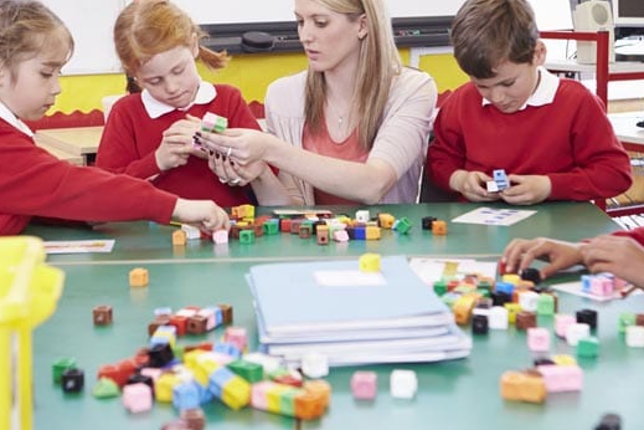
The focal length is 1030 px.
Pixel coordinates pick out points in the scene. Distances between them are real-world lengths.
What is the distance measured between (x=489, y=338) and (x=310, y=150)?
1.43m

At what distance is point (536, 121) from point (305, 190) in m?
0.62

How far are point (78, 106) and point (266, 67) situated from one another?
815mm

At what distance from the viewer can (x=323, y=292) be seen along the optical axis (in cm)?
141

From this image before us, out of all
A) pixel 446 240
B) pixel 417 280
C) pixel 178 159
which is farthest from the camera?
pixel 178 159

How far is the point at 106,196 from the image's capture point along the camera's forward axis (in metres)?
2.10

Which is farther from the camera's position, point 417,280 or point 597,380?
point 417,280

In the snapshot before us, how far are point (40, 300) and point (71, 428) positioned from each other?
180mm

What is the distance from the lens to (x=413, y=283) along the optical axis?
1.43m

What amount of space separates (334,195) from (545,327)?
1229mm

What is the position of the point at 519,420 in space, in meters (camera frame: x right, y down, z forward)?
(0.21, 0.22, 1.10)

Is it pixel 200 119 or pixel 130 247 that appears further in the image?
pixel 200 119

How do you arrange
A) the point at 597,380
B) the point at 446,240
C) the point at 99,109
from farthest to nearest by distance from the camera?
1. the point at 99,109
2. the point at 446,240
3. the point at 597,380

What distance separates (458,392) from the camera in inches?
46.8

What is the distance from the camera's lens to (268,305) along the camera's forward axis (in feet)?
4.43

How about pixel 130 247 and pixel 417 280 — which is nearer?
pixel 417 280

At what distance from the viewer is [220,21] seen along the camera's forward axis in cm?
426

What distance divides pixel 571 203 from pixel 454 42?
496mm

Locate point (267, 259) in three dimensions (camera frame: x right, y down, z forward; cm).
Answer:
(-10, 8, 190)

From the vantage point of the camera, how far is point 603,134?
2.61 meters

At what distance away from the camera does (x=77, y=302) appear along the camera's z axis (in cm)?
158

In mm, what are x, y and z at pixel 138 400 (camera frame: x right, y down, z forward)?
(-198, 200, 1112)

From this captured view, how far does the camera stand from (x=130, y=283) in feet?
5.53
